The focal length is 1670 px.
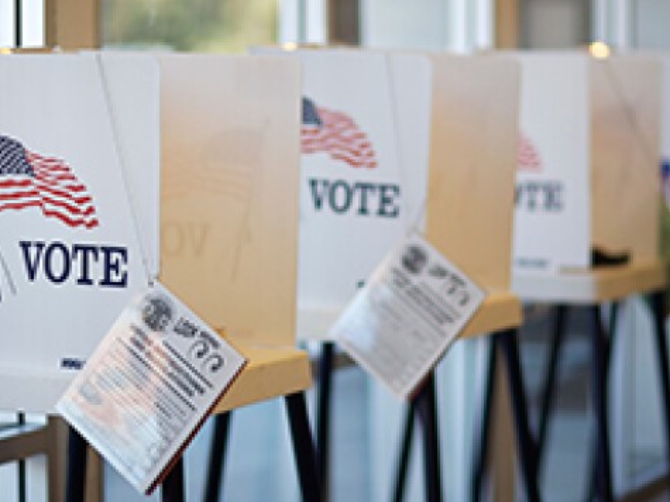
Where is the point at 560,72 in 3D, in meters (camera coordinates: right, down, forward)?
(0.41, -0.33, 3.05)

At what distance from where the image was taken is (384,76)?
239 centimetres

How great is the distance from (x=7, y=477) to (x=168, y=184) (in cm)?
71

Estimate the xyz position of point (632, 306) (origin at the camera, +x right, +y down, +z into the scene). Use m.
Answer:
(0.86, 0.16, 4.87)

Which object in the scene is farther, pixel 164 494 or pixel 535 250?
pixel 535 250

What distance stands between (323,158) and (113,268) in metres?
0.67

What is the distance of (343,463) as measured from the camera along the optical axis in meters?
3.56

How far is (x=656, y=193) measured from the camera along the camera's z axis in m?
3.30

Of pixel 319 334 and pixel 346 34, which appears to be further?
pixel 346 34

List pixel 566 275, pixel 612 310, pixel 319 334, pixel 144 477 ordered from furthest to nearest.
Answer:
pixel 612 310
pixel 566 275
pixel 319 334
pixel 144 477

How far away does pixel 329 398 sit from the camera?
2.93m

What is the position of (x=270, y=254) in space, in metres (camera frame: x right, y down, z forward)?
(-0.08, 0.00, 2.04)

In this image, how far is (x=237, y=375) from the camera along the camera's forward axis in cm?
175

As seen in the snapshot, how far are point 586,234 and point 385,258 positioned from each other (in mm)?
823

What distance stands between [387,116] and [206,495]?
2.35 feet

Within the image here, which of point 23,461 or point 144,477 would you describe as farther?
point 23,461

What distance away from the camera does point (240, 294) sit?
2037mm

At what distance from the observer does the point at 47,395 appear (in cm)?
184

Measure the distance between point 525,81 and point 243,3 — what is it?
0.54 metres

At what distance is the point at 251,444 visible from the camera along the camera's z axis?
3185 mm

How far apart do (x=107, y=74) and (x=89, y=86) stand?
0.08 feet

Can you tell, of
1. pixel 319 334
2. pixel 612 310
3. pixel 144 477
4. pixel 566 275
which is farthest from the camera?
pixel 612 310

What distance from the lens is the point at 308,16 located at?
3281mm
